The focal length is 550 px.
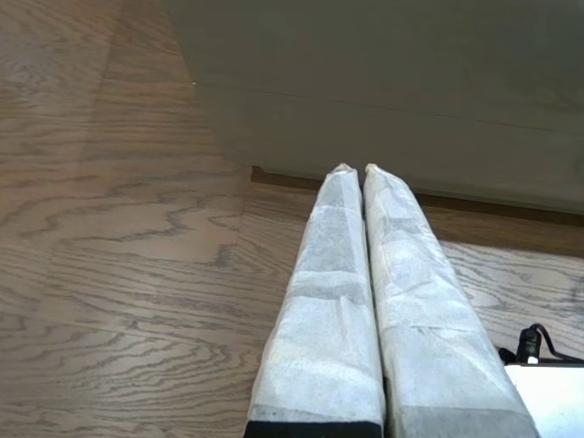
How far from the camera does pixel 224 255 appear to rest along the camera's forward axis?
3.139 ft

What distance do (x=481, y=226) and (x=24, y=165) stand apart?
2.696ft

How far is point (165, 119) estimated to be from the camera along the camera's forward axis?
3.385 ft

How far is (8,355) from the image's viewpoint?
0.93m

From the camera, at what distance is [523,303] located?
915mm

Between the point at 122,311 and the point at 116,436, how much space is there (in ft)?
0.64

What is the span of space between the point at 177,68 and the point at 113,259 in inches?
14.73

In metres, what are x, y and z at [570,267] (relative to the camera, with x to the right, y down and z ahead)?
(0.478, 0.084, 0.930)

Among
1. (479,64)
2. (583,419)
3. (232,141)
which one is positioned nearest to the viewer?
(479,64)

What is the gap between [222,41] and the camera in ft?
1.79

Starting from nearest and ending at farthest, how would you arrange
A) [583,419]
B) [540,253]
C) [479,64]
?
[479,64], [583,419], [540,253]

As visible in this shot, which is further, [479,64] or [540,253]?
[540,253]

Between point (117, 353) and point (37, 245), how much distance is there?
0.782ft

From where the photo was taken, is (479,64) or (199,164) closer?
(479,64)

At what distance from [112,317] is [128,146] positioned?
0.31 meters

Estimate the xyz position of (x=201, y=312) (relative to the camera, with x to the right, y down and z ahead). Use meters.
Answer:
(-0.149, 0.156, 0.931)

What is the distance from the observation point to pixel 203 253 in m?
0.96

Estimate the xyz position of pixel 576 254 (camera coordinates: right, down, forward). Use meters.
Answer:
(0.494, 0.061, 0.936)

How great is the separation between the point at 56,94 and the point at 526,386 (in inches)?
36.76

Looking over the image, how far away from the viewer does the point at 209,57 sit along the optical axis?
580mm

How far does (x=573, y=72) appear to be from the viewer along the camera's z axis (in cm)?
49.3

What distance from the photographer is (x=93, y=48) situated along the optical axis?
1.08 meters

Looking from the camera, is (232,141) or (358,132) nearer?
(358,132)
